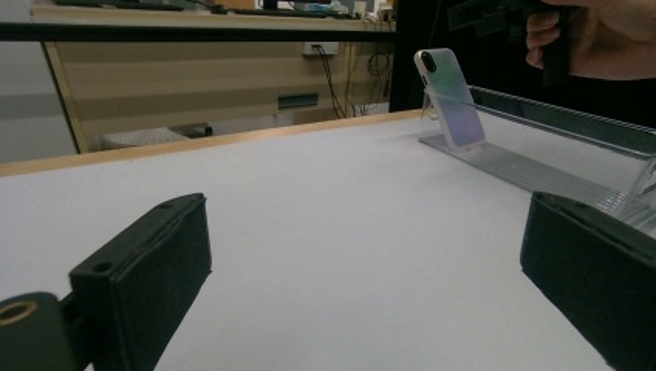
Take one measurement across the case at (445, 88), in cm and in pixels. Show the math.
Real size: about 14.9 cm
Opposite edges: (430, 49), (470, 147)
Apparent size = sqrt((470 - 430)^2 + (147 - 49)^2) = 106 px
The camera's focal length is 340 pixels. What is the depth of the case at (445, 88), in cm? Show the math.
Distance = focal length * real size / apparent size = 340 * 14.9 / 106 = 47.8 cm
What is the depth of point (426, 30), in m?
1.351
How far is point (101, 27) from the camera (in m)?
0.869
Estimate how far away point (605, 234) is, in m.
0.070
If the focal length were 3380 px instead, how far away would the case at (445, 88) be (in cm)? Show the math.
Distance = focal length * real size / apparent size = 3380 * 14.9 / 106 = 475.1 cm
